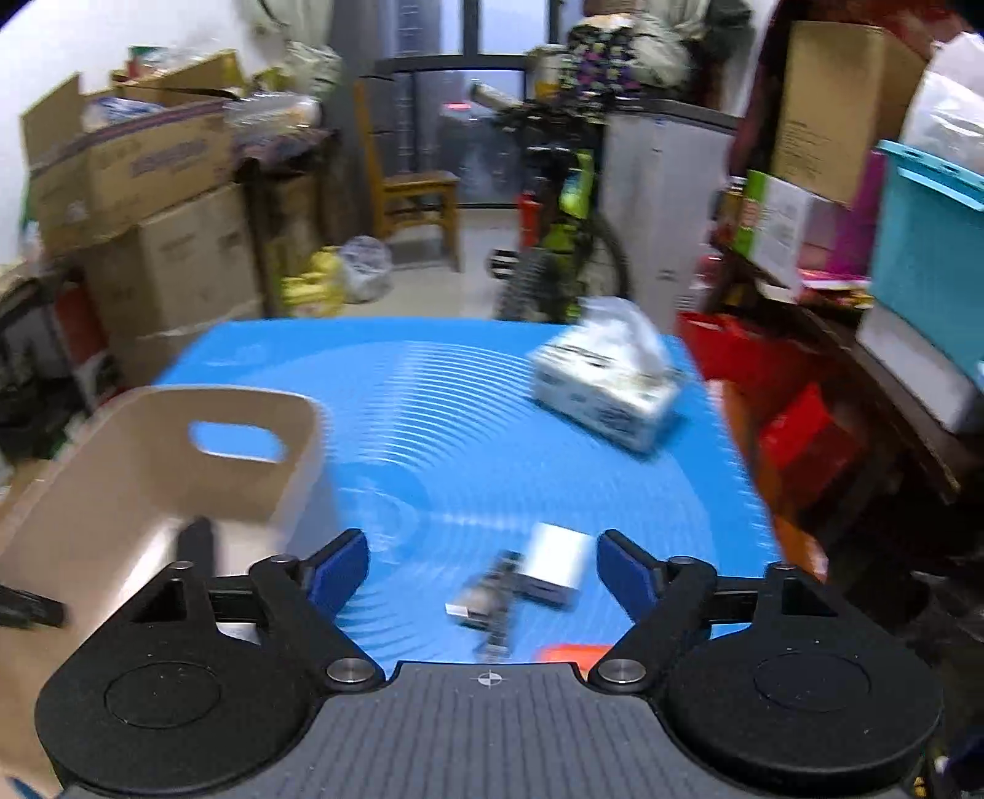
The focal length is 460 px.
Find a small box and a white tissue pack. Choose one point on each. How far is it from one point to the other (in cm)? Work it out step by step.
Small box: at (551, 570), depth ≈ 28.6 cm
White tissue pack: at (606, 373), depth ≈ 40.8 cm
Offset in the image plane ≈ 15.7 cm
Depth offset = 40.8 - 28.6 = 12.2 cm
Distance = √(offset in the image plane² + depth offset²) = √(15.7² + 12.2²) = 19.9 cm
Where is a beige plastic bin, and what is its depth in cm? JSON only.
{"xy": [100, 520], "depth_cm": 24.7}
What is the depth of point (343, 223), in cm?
182.5
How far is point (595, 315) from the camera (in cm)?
45.7
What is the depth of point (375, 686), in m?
0.055
